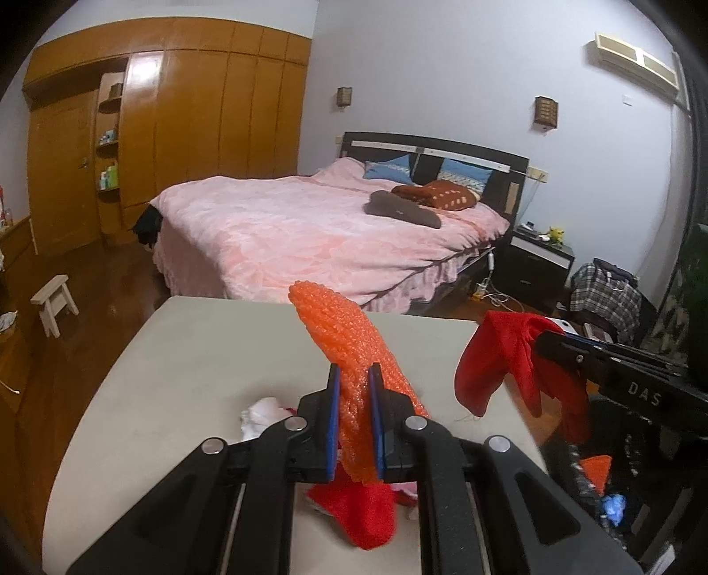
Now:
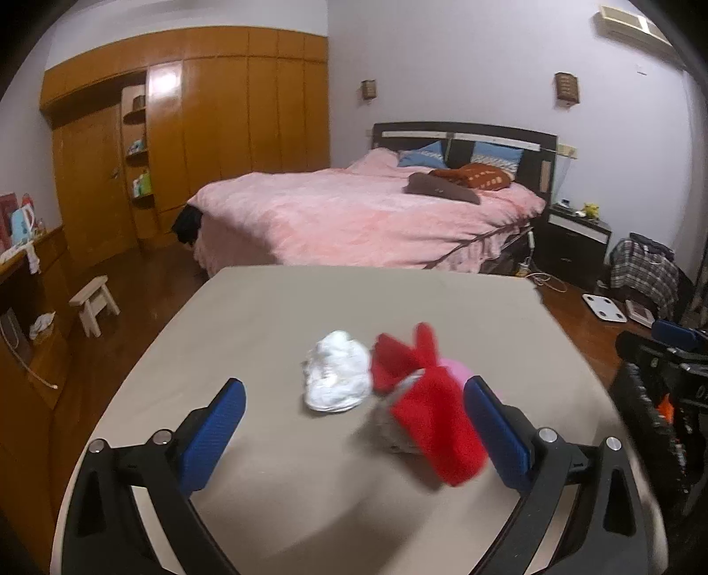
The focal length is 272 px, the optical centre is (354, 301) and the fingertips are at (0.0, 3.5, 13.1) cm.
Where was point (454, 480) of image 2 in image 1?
[365, 546]
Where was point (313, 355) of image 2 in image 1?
[247, 418]
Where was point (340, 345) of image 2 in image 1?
[271, 414]
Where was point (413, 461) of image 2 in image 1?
[332, 522]
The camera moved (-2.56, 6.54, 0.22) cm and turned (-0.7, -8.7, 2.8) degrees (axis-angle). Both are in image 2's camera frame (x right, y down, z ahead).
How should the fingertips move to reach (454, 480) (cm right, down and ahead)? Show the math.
In image 1: (365, 546)
Lens distortion: too large to triangulate
Depth ≈ 13.9 cm
Right of the camera ≈ 6.5 cm
Down from the camera ≈ 11.6 cm
From the fingertips = (right, down, depth) - fingertips = (6.5, 11.6, 13.9) - (0.0, 3.5, 13.1) = (6.5, 8.1, 0.8) cm
Would the fingertips close on that exact spot? no
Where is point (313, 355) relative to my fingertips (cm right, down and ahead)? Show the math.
In image 1: (247, 418)
Lens distortion: too large to triangulate
Depth ≈ 24.8 cm
Right of the camera ≈ -3.7 cm
Down from the camera ≈ 5.1 cm
From the fingertips = (right, down, depth) - fingertips = (-3.7, 5.1, 24.8) - (0.0, 3.5, 13.1) = (-3.7, 1.6, 11.7) cm
Would the fingertips close on that exact spot? no
